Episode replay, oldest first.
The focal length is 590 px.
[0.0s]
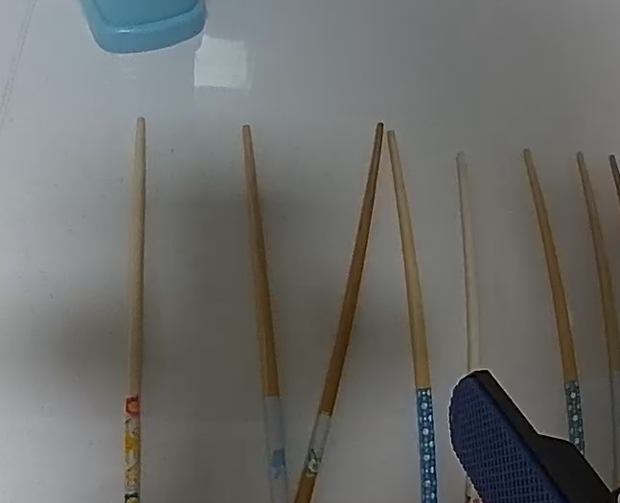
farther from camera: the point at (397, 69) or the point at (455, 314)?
The point at (397, 69).

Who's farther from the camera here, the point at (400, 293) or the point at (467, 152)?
The point at (467, 152).

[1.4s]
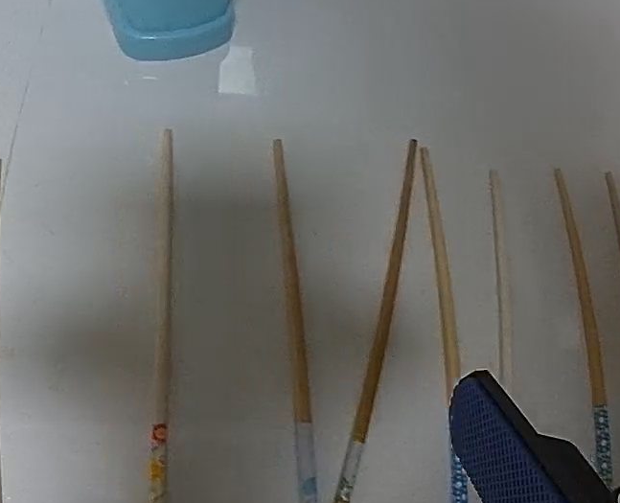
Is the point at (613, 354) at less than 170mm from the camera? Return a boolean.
False

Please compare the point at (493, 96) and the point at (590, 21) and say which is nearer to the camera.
The point at (493, 96).

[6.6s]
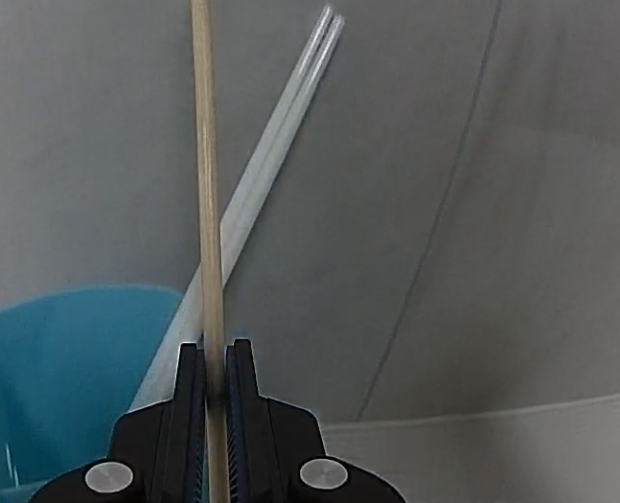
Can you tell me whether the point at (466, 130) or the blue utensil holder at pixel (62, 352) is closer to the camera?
The blue utensil holder at pixel (62, 352).

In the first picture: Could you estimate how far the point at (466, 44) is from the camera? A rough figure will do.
432mm.

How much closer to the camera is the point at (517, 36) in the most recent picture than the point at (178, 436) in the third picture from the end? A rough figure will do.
61mm.

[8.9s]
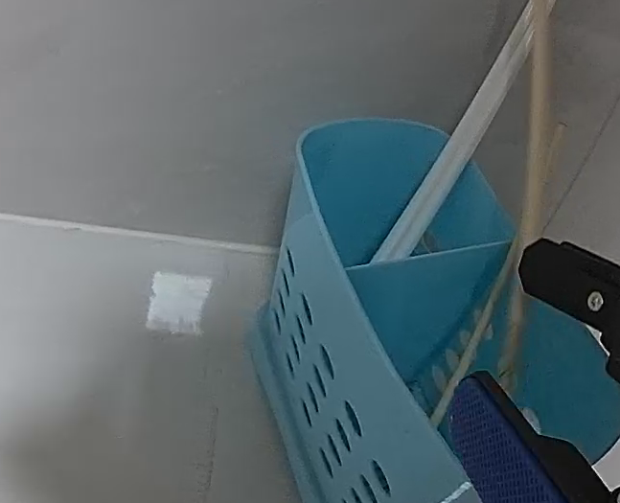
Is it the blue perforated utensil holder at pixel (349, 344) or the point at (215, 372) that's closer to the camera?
The blue perforated utensil holder at pixel (349, 344).

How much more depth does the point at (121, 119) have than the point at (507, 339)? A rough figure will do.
67mm.

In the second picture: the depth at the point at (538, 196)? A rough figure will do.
380mm.

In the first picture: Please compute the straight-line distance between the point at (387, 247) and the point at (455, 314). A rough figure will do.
57mm.

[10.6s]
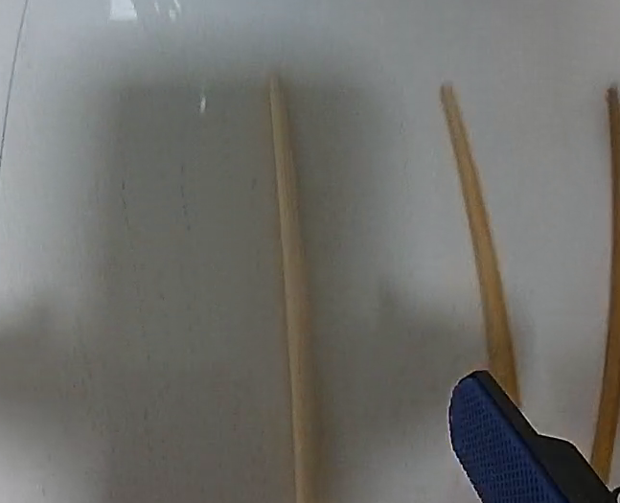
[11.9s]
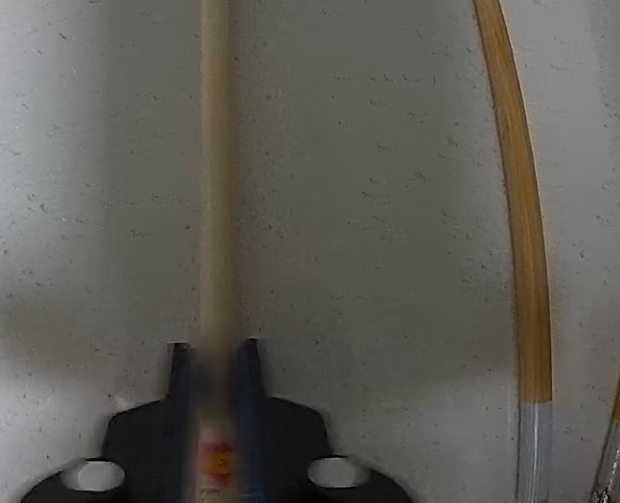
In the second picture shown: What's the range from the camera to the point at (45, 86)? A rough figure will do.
327mm.

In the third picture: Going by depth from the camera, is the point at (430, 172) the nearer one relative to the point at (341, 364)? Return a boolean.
True

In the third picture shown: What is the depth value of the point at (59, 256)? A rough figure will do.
232mm.

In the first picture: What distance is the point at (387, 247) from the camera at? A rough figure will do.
348mm.

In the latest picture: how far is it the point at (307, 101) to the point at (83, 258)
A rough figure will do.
62mm.

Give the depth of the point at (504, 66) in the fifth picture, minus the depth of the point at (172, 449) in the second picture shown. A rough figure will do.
-45mm.

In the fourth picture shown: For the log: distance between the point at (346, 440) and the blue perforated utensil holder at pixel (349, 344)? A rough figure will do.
47mm.

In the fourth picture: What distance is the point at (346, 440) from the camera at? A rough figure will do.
220mm.

